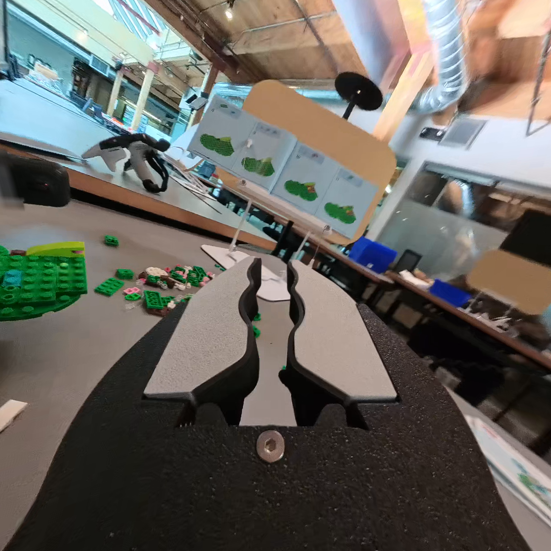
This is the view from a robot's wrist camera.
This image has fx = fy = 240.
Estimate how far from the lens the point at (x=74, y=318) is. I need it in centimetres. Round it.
~20 centimetres
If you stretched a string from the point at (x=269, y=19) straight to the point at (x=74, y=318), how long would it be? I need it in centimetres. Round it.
~588 centimetres
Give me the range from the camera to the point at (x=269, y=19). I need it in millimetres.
~4158 millimetres
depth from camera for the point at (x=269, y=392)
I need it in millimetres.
~235 millimetres
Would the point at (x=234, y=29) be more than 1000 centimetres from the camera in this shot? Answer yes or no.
No
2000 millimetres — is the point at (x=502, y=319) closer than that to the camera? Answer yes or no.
Yes
